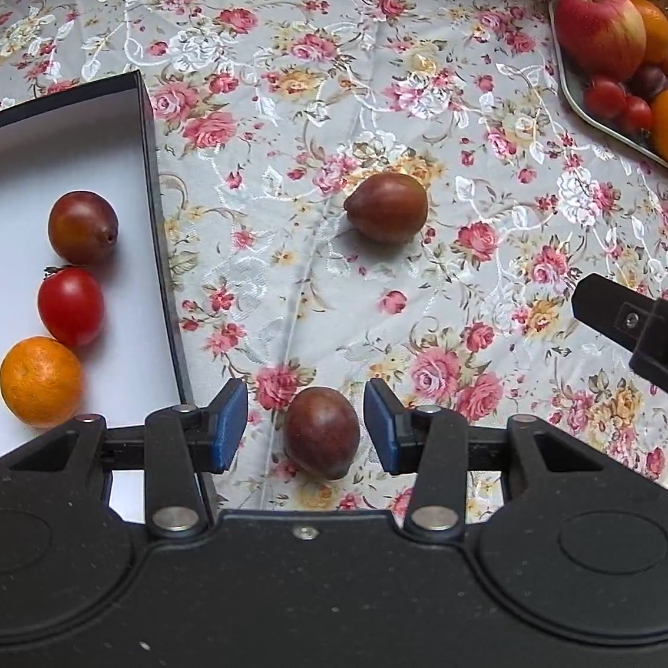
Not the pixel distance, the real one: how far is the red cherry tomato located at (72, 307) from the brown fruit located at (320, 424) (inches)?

4.7 inches

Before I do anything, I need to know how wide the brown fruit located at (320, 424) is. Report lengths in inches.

1.3 inches

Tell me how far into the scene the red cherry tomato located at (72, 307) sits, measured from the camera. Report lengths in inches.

6.9 inches

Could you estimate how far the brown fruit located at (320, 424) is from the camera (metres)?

0.177 metres

